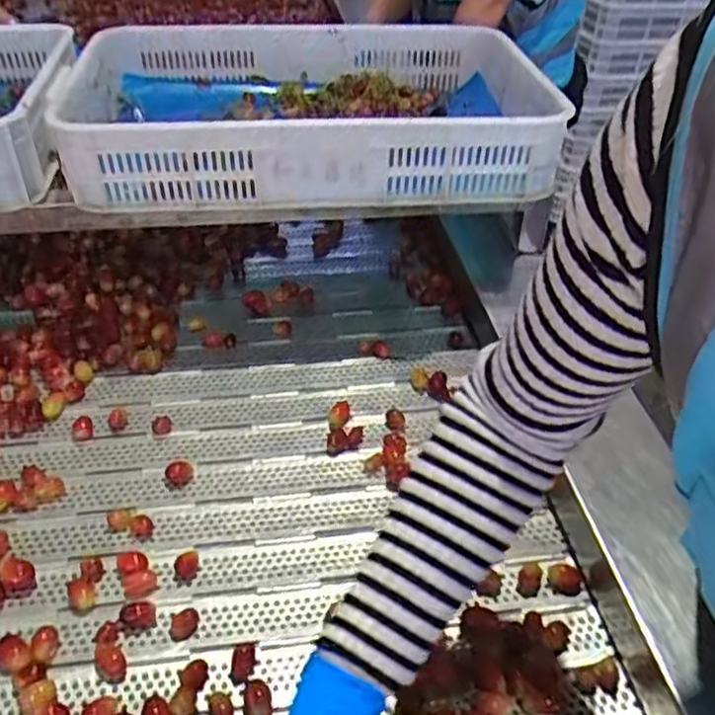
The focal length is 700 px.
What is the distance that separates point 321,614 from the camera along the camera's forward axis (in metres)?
0.603

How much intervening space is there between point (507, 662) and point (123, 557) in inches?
13.64

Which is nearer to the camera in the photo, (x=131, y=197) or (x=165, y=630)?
(x=165, y=630)

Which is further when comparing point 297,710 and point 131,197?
point 131,197

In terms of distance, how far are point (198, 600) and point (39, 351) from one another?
1.333 feet

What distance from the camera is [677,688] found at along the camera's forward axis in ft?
1.678

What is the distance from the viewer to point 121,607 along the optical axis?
589 mm

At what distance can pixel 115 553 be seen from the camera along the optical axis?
0.647 metres

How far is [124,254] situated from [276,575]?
0.628 metres

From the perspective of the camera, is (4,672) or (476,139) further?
(476,139)

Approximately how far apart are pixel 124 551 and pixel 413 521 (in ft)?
1.102

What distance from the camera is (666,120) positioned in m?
0.270

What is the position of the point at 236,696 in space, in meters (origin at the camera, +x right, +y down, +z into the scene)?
(-0.095, 0.267, 0.547)

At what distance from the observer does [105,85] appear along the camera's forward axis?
0.979 metres

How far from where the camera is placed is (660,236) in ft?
0.928

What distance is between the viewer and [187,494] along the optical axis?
0.706 meters

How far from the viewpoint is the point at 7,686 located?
54.4 cm

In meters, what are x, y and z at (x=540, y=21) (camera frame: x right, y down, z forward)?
(0.315, -0.579, 1.196)

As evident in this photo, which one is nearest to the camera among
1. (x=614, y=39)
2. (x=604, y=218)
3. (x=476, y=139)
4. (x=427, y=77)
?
(x=604, y=218)

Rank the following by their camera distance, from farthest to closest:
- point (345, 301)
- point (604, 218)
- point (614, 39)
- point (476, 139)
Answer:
point (614, 39) → point (345, 301) → point (476, 139) → point (604, 218)

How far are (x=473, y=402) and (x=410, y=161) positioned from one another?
0.421m

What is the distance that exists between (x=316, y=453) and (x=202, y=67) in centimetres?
65.5

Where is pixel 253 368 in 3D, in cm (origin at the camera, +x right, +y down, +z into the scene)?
(-12.8, 1.4, 85.7)
